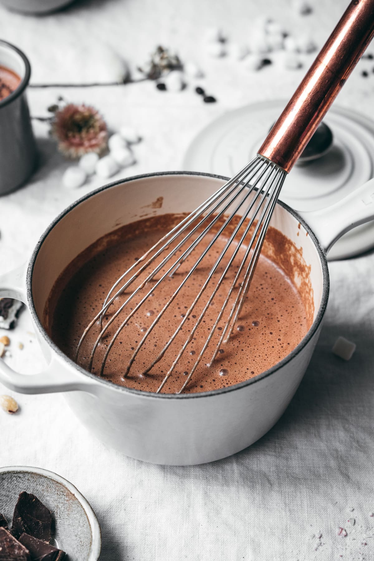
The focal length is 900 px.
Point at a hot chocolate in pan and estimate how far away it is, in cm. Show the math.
Location: (233, 358)
Endpoints: (47, 311), (312, 311)
Span in pixels = 312 - 47 = 265 px
Physical span ≈ 16.7 cm
Distance from the camera = focal length * physical span / span in pixels = 900 * 16.7 / 265 = 56.7 cm
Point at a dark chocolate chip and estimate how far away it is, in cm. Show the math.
Location: (31, 518)
Endpoints: (19, 493), (47, 543)
Span in pixels = sqrt((47 - 19)^2 + (543 - 493)^2) = 57 px
Physical span ≈ 3.2 cm
Distance from the camera = focal length * physical span / span in pixels = 900 * 3.2 / 57 = 50.5 cm
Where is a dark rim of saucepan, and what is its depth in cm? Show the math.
Location: (179, 395)
Endpoints: (26, 281), (322, 317)
Span in pixels = sqrt((322 - 26)^2 + (317 - 281)^2) = 298 px
Physical span ≈ 15.7 cm
Distance from the camera = focal length * physical span / span in pixels = 900 * 15.7 / 298 = 47.4 cm
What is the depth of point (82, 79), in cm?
79.3
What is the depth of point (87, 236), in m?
0.580
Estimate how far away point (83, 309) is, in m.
0.575
